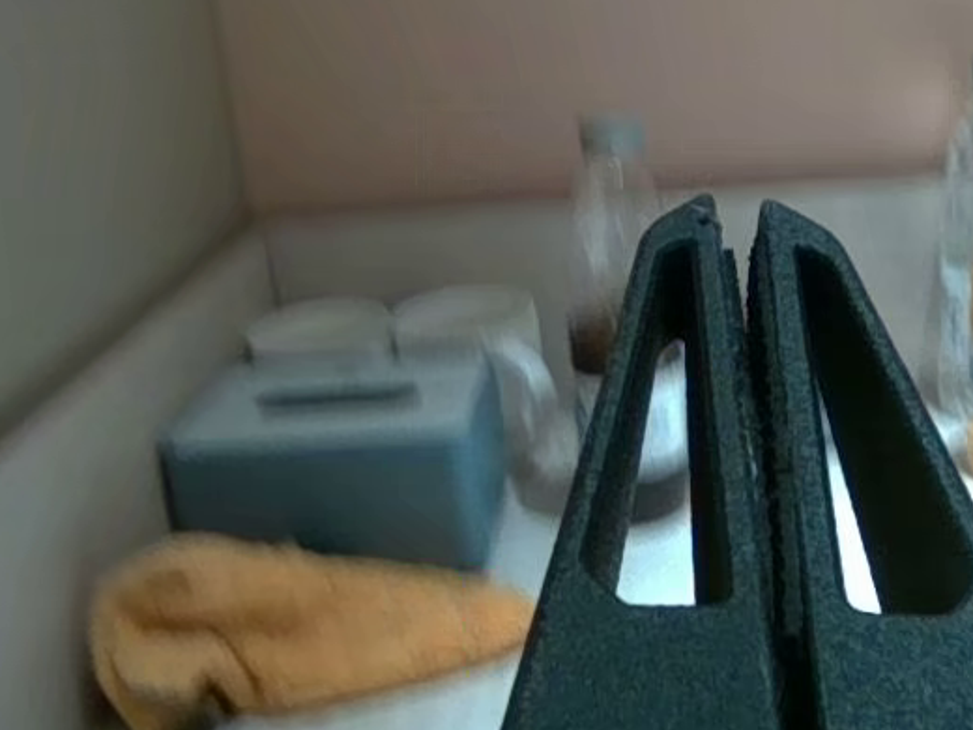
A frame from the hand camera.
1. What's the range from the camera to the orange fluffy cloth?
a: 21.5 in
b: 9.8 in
a
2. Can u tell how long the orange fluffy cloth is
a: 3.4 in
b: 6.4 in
b
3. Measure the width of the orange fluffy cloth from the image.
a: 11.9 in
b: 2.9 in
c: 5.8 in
b
